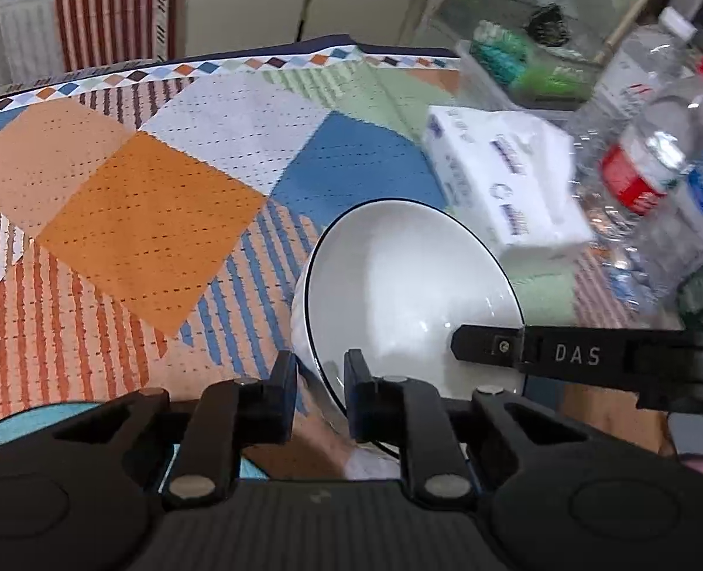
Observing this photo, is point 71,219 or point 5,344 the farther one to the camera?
point 71,219

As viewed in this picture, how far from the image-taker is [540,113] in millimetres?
360

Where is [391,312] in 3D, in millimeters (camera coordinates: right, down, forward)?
(18, 12, 196)

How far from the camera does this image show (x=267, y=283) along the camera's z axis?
0.27 metres

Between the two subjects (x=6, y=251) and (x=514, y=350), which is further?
(x=6, y=251)

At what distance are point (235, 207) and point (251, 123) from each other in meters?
0.09

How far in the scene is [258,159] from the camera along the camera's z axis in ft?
1.03

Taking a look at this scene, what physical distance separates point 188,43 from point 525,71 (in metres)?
0.98

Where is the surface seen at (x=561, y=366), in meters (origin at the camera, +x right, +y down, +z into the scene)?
(0.086, 0.034, 0.163)

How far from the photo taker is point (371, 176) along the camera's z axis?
334 mm

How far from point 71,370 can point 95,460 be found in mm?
184

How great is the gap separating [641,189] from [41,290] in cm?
44.1

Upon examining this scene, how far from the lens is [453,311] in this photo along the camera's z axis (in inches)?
8.31

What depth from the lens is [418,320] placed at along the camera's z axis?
0.675ft

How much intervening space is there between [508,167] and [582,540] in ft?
0.94

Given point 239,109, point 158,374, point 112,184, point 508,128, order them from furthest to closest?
1. point 239,109
2. point 508,128
3. point 112,184
4. point 158,374

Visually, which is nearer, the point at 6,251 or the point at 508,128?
the point at 6,251

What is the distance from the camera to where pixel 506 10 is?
35.1 cm

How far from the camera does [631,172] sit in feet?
0.96

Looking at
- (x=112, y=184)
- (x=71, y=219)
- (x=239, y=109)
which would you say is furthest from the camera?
(x=239, y=109)

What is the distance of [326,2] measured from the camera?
3.356 feet

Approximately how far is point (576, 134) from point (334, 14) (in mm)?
981

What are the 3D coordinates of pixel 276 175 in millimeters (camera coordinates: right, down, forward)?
(-55, -81, 312)
